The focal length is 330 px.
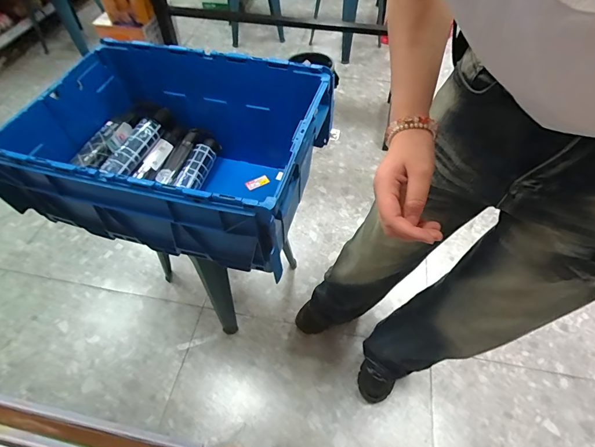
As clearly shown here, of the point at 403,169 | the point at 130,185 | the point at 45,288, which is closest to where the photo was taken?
the point at 403,169

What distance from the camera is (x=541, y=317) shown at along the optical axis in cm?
54.7

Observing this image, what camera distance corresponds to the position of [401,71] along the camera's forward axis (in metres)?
0.38

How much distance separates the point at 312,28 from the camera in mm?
2318

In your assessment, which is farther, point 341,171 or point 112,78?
point 341,171

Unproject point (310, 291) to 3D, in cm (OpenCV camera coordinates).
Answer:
(4.8, 24.7, 122.2)

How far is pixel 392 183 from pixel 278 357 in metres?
0.90

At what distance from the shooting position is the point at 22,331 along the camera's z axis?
105.6 cm

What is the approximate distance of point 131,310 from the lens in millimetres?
1147

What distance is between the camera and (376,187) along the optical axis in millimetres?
344

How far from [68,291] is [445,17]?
4.331 ft

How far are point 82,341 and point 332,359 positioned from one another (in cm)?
80.5

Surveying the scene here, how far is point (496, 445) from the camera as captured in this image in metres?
0.95

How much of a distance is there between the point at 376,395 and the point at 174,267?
0.80m

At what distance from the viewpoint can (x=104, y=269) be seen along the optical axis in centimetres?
122.5

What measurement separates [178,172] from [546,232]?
0.78 meters

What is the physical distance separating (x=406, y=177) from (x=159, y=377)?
101.5 centimetres

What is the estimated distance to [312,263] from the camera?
4.229ft

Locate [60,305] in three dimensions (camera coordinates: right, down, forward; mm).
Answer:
(-799, 277, 1128)

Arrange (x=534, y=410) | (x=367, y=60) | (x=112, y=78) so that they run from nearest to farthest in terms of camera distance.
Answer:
(x=112, y=78)
(x=534, y=410)
(x=367, y=60)

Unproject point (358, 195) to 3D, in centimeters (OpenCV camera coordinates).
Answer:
(27.4, -12.6, 150.0)

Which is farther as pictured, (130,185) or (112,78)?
(112,78)

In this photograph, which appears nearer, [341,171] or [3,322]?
[3,322]
